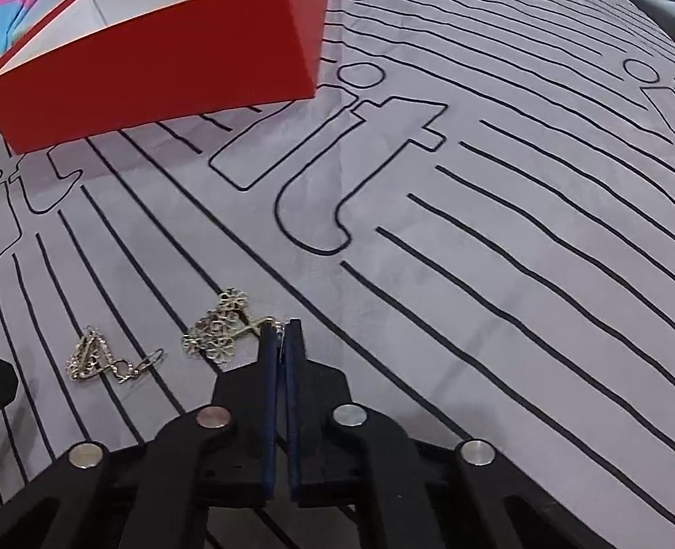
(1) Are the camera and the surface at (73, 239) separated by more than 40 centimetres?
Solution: no
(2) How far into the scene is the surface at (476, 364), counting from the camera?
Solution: 11.7 centimetres
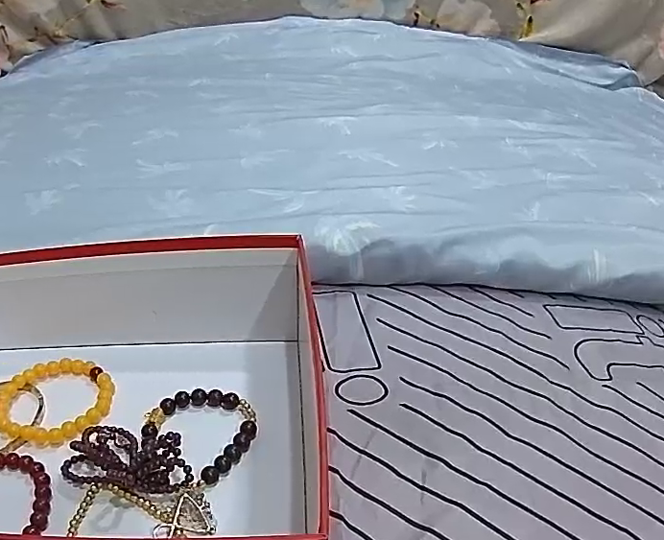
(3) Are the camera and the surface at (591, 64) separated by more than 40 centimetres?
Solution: yes
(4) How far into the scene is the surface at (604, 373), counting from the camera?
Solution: 32.5 centimetres
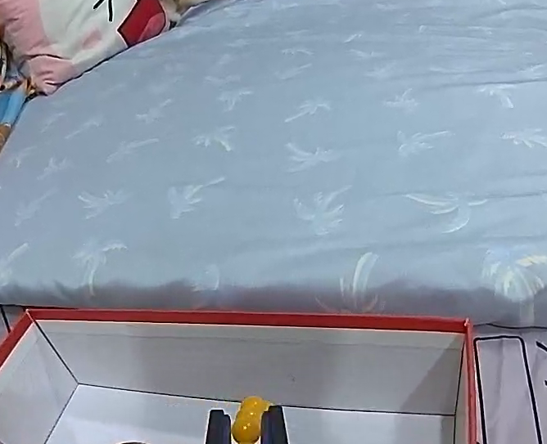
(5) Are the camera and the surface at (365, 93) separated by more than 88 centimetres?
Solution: no
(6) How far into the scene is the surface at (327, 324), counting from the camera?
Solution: 20.7 centimetres
